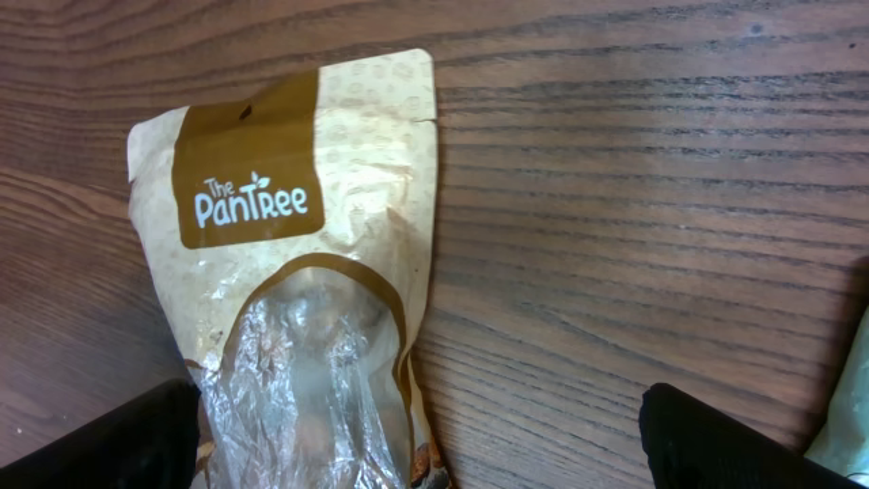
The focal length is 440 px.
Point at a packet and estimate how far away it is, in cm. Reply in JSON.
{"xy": [285, 177], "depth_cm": 16.0}
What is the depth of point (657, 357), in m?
0.153
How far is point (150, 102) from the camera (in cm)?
21.3
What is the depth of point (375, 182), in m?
0.160
